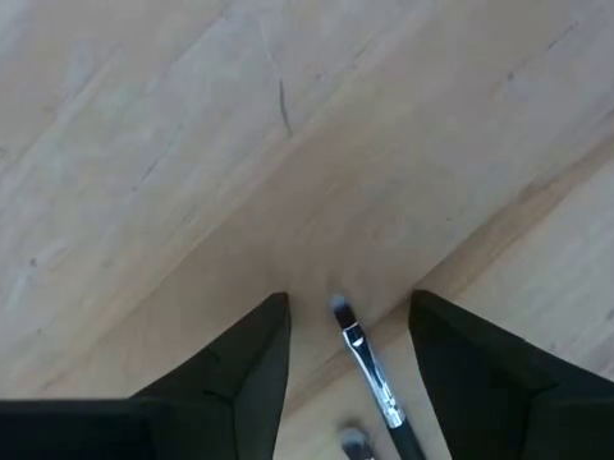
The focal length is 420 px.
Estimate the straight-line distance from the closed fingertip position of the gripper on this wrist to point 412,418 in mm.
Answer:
31

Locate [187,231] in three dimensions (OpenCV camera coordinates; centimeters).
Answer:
(-2.6, 0.0, 9.1)

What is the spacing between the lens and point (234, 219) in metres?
0.09

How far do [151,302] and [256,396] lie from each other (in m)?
0.04

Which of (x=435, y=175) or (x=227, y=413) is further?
(x=435, y=175)

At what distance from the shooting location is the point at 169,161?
0.09 metres

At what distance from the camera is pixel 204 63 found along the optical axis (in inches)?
3.31

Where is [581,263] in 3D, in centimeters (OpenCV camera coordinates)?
(6.2, 0.8, 9.3)

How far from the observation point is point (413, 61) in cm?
8.4

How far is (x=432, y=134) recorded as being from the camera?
0.09 metres

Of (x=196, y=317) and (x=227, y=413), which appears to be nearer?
(x=227, y=413)

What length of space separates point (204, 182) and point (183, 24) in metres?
0.03

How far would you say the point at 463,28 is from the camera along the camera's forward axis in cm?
8.3

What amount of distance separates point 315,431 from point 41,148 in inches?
3.52

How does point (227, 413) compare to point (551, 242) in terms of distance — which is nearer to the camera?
point (227, 413)

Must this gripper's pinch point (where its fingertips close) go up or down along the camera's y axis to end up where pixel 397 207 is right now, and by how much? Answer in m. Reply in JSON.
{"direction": "up", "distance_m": 0.025}

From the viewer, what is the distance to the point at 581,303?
95 millimetres

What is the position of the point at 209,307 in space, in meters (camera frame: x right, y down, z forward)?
(-0.022, 0.018, 0.094)

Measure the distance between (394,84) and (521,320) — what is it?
2.38 inches

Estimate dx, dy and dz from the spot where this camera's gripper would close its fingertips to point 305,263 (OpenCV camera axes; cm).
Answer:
(-1.0, -1.3, -1.7)

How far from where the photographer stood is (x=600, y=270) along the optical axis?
0.09 meters

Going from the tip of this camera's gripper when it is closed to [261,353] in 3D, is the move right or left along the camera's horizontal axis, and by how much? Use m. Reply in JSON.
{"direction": "left", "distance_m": 0.018}

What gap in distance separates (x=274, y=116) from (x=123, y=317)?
0.186ft

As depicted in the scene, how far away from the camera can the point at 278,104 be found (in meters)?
0.09
